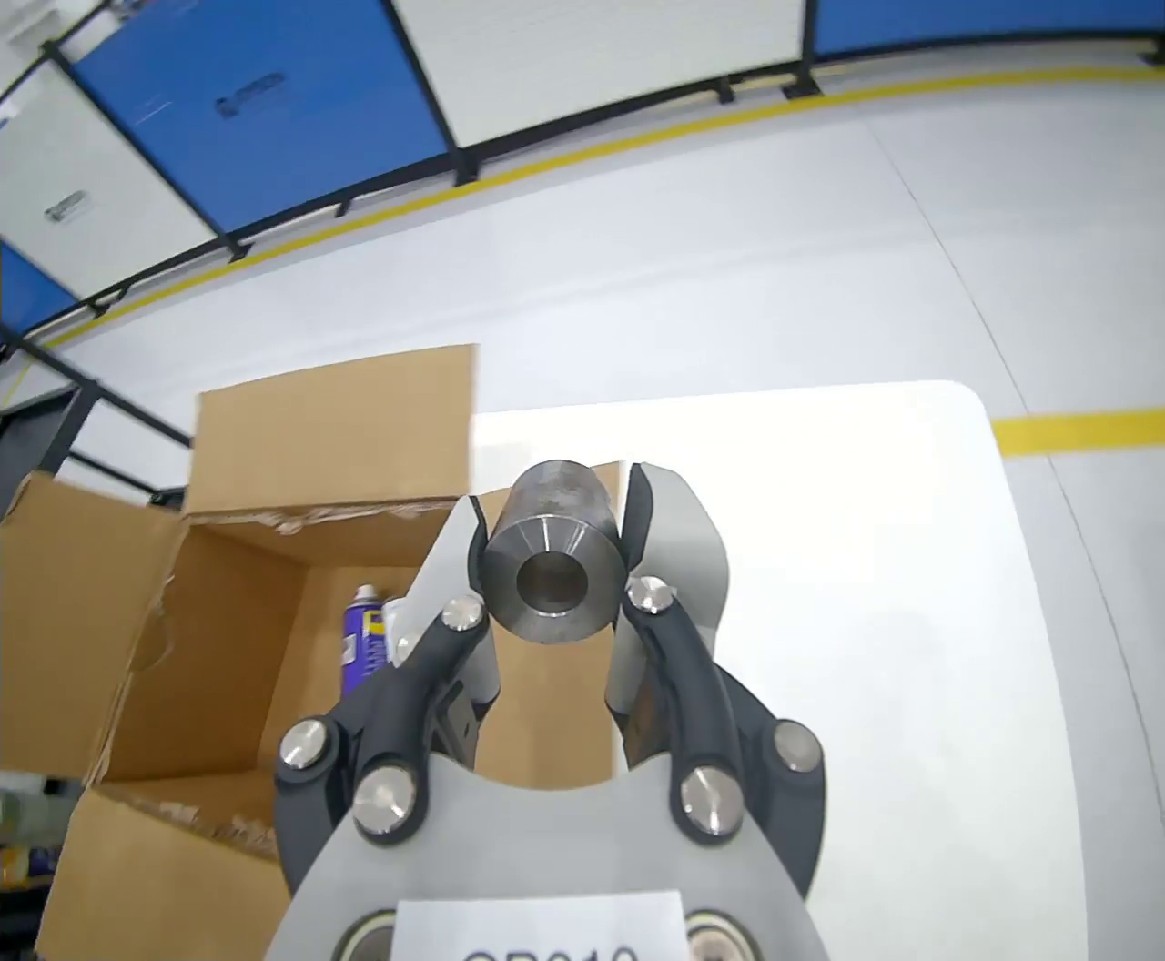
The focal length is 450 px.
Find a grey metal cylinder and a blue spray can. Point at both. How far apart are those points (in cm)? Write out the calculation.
Grey metal cylinder: pixel (552, 569), depth ≈ 10.9 cm
Blue spray can: pixel (366, 652), depth ≈ 42.0 cm
Offset across the image ≈ 23.5 cm
Depth offset = 42.0 - 10.9 = 31.1 cm
Distance = √(offset across the image² + depth offset²) = √(23.5² + 31.1²) = 39.0 cm
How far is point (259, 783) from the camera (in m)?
0.397
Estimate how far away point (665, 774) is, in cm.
6.2
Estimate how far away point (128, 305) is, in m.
2.439
